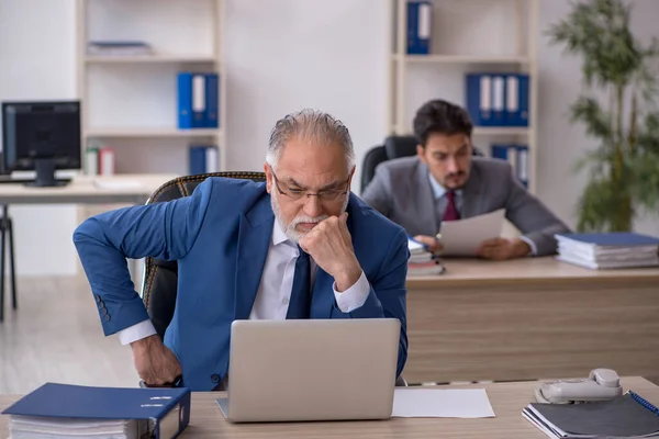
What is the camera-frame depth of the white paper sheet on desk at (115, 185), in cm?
522.7
